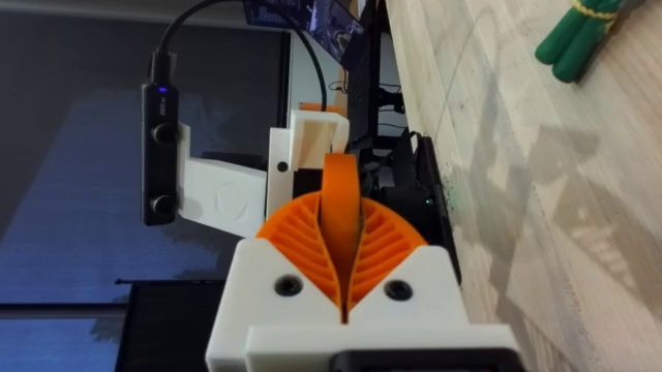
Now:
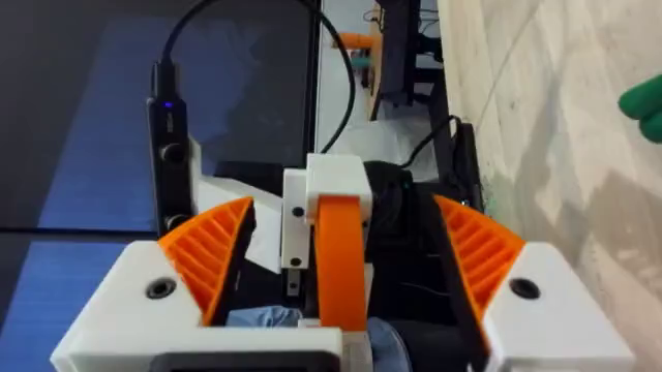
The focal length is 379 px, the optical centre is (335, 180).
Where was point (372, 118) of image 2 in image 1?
hidden
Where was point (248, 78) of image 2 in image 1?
[218, 142]
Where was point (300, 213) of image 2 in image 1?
[285, 167]
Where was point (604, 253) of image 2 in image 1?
[545, 192]
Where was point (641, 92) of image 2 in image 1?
[552, 37]
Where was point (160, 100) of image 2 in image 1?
[156, 85]
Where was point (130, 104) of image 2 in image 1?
[94, 167]
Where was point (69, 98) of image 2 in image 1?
[29, 161]
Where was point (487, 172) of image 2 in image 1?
[446, 171]
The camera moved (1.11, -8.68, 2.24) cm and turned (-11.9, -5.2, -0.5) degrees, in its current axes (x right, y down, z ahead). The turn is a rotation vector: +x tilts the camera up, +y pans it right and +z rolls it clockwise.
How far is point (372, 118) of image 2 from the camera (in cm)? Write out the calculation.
In image 1: hidden, so can't triangulate
Depth by eye ~ 158.5 cm
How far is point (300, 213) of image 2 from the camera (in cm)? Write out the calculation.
In image 1: (285, 167)
Lens distortion: small
Without the rotation = (285, 167) rotated by (11.9, 5.2, 0.5) degrees = (319, 87)
Shift in y = 87 - 213 = -126 px
Pixels from centre = 87 - 180 = -93 px
Depth = (focal length * move down - pixels from centre * move ahead) / shift = (379 * (-8.68) - (-93) * 2.24) / (-126) = (-3289.72 - (-208.32)) / (-126) = -3081.4 / (-126) = 24.5 cm
